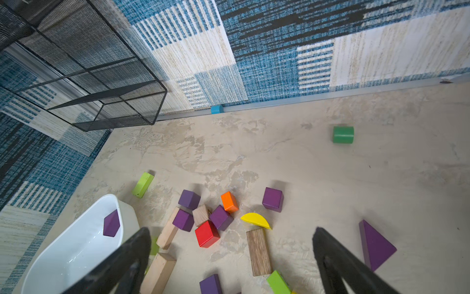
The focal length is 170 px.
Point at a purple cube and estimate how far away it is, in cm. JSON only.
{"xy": [272, 199], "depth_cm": 28.7}
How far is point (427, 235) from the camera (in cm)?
22.0
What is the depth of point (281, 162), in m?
0.347
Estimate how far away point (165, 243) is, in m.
0.336
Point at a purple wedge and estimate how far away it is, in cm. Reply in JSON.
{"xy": [376, 245], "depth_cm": 21.2}
